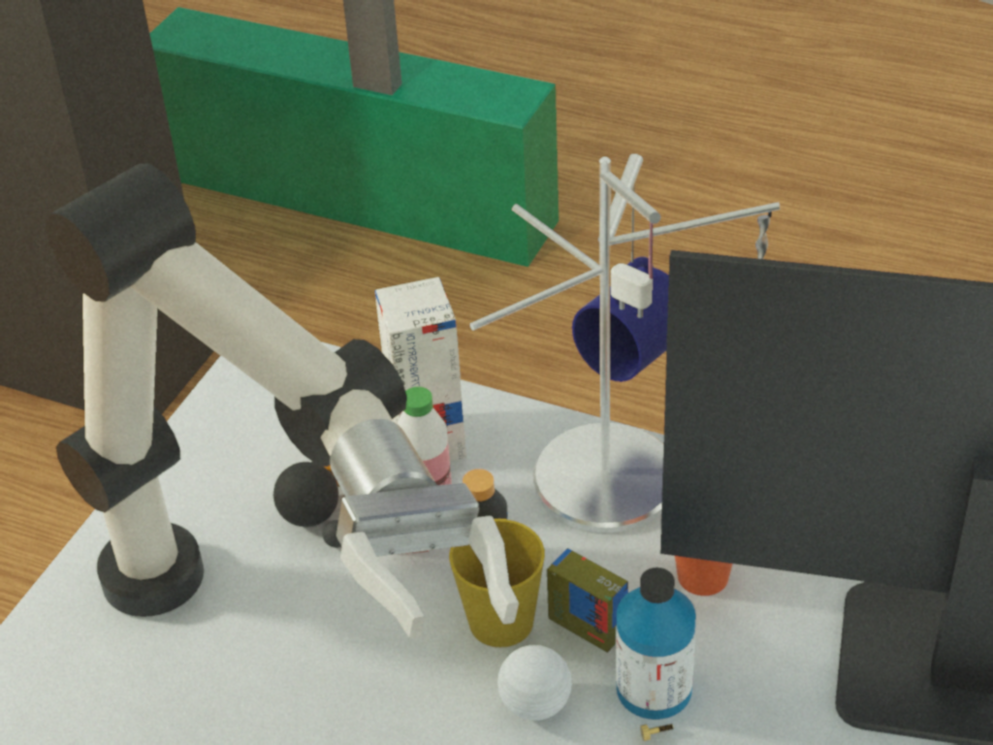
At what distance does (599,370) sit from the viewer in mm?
1726

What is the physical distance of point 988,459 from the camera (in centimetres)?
137.8

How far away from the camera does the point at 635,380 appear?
128.42 inches

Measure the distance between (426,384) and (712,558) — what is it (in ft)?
1.169

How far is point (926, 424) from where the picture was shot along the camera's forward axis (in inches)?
53.97

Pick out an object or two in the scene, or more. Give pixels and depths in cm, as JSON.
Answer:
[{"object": "plug", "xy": [631, 287], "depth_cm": 142.3}, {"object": "ball", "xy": [305, 494], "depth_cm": 169.1}]

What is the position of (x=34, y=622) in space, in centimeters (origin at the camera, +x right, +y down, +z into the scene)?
(-45.1, 24.3, 166.0)

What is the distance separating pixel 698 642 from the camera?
160.6 centimetres

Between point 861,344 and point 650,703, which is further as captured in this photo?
point 650,703

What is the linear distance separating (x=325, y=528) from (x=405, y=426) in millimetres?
139

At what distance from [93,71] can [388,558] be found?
1.377 metres

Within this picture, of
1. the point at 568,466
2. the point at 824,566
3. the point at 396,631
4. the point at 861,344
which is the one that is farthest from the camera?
the point at 568,466

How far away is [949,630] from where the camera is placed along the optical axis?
1490 millimetres

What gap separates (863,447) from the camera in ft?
4.603

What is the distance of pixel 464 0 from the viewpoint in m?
4.334

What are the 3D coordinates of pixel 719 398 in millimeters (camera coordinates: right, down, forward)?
(183, 21, 1401)

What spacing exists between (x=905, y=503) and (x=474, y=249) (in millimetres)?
2186

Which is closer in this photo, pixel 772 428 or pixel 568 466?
pixel 772 428
